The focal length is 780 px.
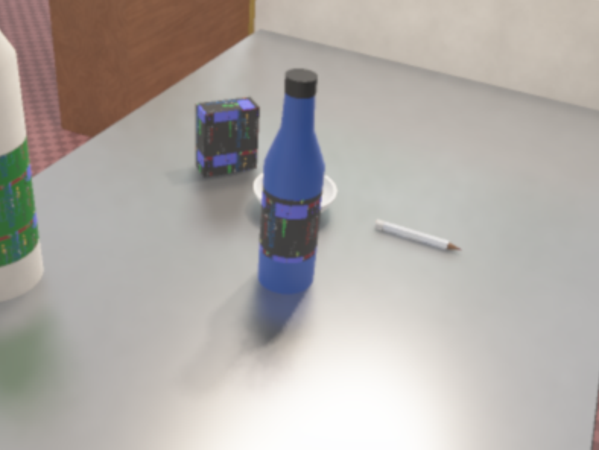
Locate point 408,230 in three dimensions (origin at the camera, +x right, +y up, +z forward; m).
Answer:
(0.128, -0.006, 0.902)

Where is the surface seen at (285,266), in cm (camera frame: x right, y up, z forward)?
(-1.4, -4.1, 78.8)

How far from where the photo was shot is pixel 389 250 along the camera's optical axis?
2.901 feet

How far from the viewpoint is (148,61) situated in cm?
260.6

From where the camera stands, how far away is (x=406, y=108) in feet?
3.942

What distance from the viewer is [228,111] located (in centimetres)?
94.9

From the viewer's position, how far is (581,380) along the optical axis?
728mm

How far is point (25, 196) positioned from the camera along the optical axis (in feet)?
2.426

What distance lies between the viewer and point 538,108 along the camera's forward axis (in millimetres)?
1242

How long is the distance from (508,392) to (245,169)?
0.456 m

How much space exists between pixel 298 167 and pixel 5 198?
0.862ft

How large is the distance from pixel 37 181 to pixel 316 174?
0.391 metres

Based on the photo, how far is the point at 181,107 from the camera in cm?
114.5

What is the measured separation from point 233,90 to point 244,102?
0.246 metres
